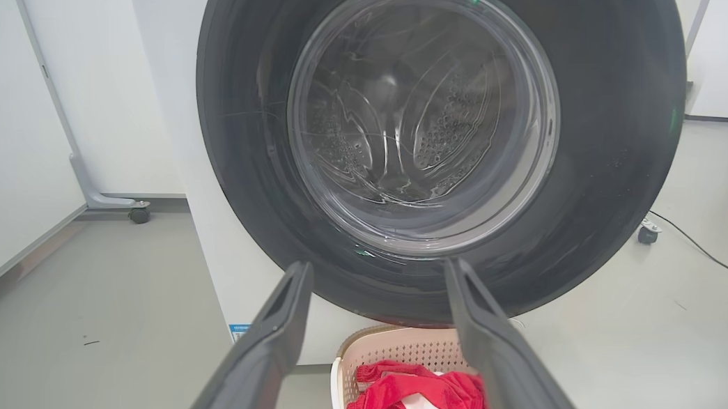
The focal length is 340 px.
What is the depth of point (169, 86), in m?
0.352
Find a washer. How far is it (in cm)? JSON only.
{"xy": [433, 120], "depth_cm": 43.1}
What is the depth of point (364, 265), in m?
0.440
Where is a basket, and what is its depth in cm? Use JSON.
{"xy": [421, 346], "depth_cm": 53.4}
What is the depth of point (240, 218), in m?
0.407
